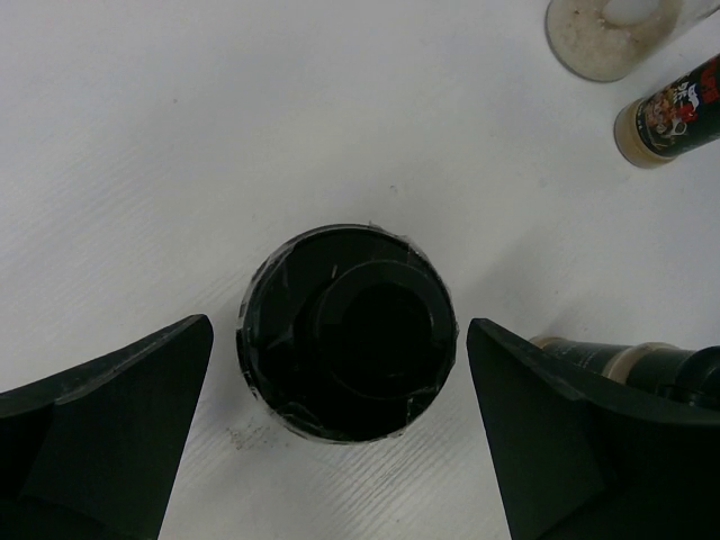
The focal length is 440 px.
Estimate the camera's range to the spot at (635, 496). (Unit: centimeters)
6.3 cm from the camera.
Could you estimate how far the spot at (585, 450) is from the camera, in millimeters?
That's 74 mm.
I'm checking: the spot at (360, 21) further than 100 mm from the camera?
yes
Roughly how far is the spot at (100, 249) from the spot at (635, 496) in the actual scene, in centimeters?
Just about 21.5 cm.
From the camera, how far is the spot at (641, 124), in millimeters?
Close to 234 mm.
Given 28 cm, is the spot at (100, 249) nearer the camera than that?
yes
